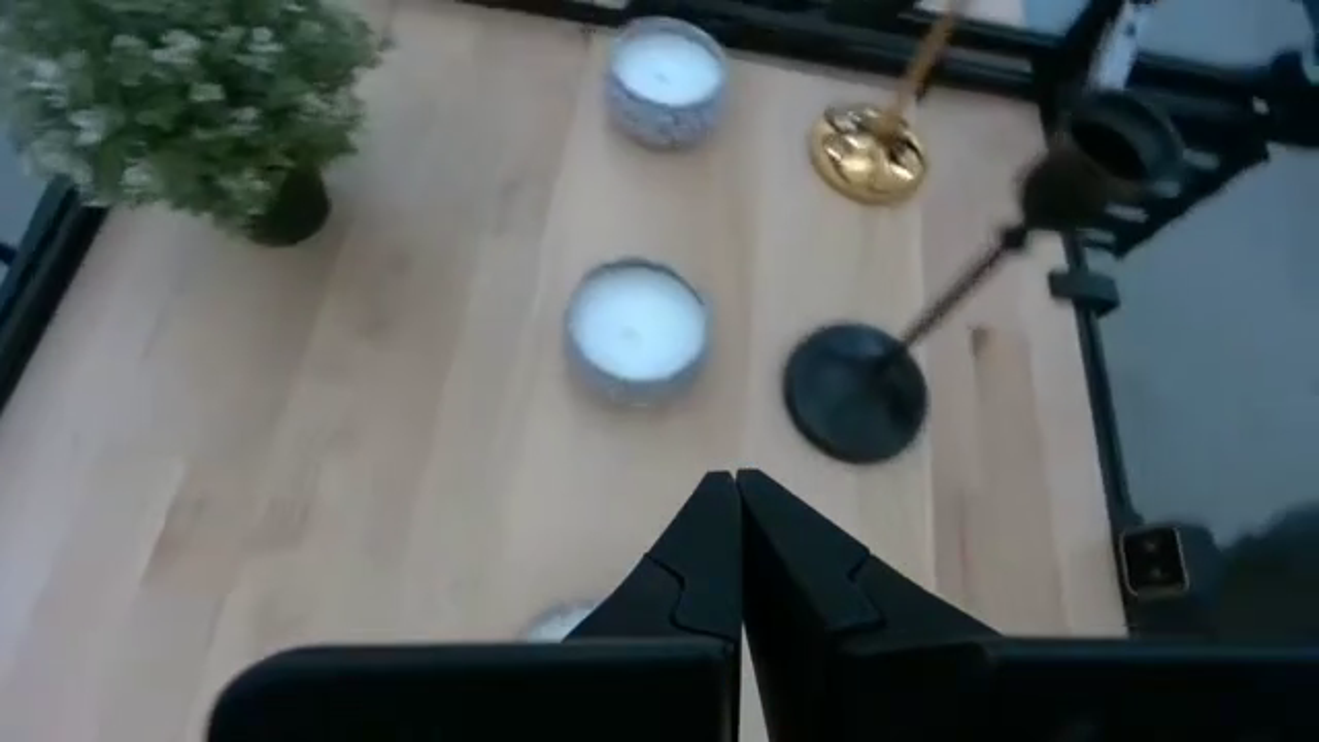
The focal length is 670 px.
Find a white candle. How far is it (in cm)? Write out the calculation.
Pixel: (666, 69)
Edge pixels: (617, 51), (719, 85)
Size in pixels = √((719 - 617)² + (85 - 51)²) = 108 px
Actual size ≈ 5.4 cm
Depth = focal length × actual size / size in pixels = 670 × 5.4 / 108 = 33.5 cm
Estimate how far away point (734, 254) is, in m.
0.335
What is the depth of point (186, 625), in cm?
36.9
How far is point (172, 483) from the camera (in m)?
0.396
